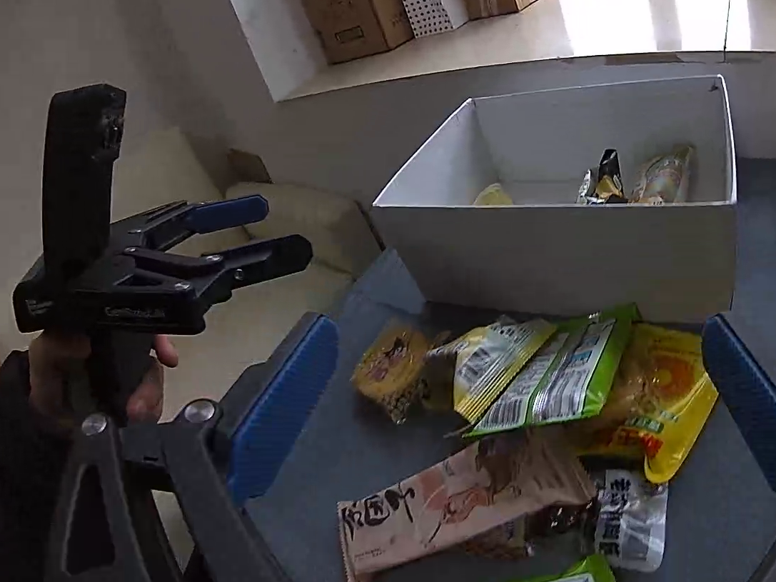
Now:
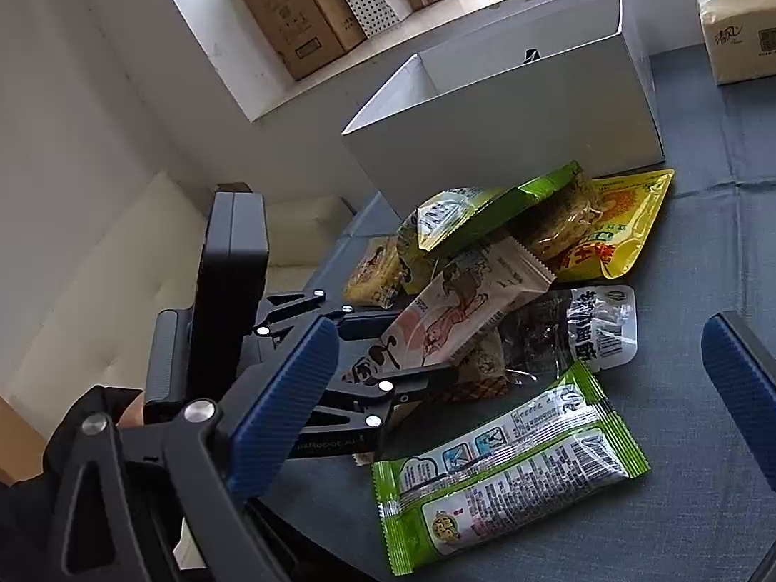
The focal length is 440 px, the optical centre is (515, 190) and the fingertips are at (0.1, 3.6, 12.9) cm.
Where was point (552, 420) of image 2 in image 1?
out of view
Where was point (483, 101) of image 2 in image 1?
[551, 225]
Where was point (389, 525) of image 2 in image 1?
out of view
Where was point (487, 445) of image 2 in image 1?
out of view
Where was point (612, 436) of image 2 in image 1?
out of view
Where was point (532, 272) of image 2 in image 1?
[575, 480]
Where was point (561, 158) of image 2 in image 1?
[621, 297]
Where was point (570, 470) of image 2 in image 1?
out of view
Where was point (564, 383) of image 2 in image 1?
[581, 570]
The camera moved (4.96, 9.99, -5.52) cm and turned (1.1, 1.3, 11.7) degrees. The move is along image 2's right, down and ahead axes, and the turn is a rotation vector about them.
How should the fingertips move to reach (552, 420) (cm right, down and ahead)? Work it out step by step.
Same point in image 1: out of view, so can't triangulate
Estimated depth ~ 21.0 cm
Right of the camera ~ 2.0 cm
Down from the camera ~ 12.2 cm
Offset = (right, down, depth) - fingertips = (2.0, 12.2, 21.0) - (0.1, 3.6, 12.9) = (1.9, 8.6, 8.1) cm
Is that point where the fingertips would close? no
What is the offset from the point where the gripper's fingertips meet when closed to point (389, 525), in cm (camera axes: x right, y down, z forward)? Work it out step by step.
Same point in image 1: out of view, so can't triangulate
Estimated depth ~ 19.2 cm
Right of the camera ~ -7.3 cm
Down from the camera ~ 19.3 cm
Offset = (right, down, depth) - fingertips = (-7.3, 19.3, 19.2) - (0.1, 3.6, 12.9) = (-7.4, 15.7, 6.3) cm
Is that point where the fingertips would close? no
